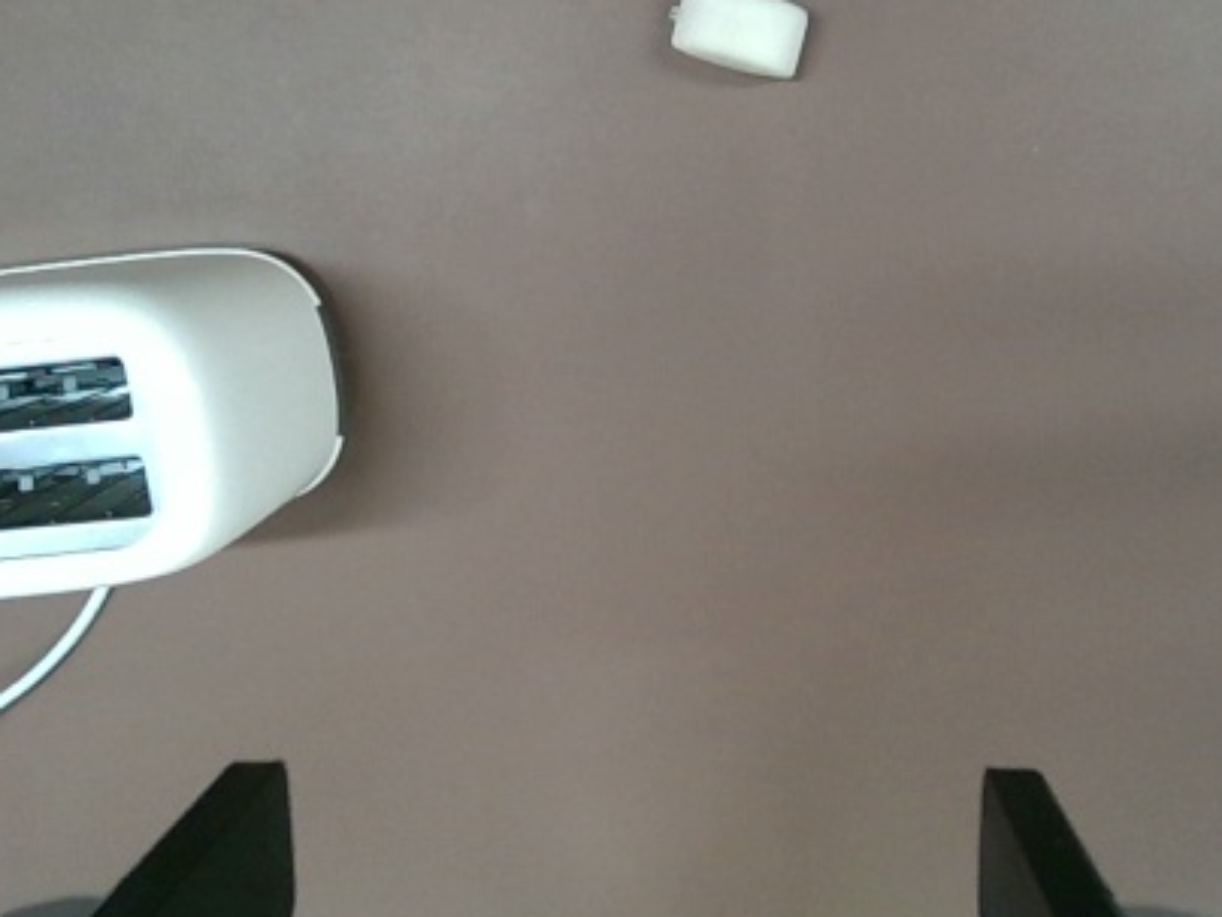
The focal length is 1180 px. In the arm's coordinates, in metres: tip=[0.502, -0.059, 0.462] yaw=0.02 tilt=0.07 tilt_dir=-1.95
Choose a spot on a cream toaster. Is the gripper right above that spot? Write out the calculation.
Cream toaster: at (19, 428)
Where the gripper would land: (712, 378)
Gap right in the picture ≈ -0.297 m
Gap up in the picture ≈ 0.002 m
Picture right, in the arm's axes = (cos(yaw), sin(yaw)) = (cos(0.02), sin(0.02)) = (1.000, 0.020)
Picture up, in the arm's axes = (-sin(yaw), cos(yaw)) = (-0.020, 1.000)
Move = gap right * picture right + gap up * picture up = -0.297 * (1.000, 0.020) + 0.002 * (-0.020, 1.000) = (-0.297, -0.004) m
New position = tip + move = (0.502, -0.059) + (-0.297, -0.004) = (0.205, -0.063) m
Length of the move = sqrt((-0.297)^2 + (-0.004)^2) = 0.297 m
Lined up (within 0.02 m)? 0.297 >= 0.02, so no
